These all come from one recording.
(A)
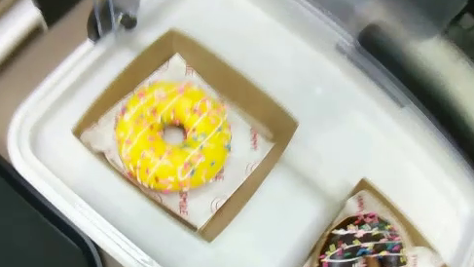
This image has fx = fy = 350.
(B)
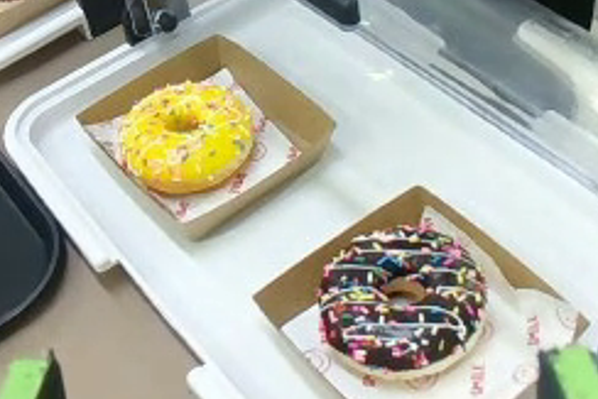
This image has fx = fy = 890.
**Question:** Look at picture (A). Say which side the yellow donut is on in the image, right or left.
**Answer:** left

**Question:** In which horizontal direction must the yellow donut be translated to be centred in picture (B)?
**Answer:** right

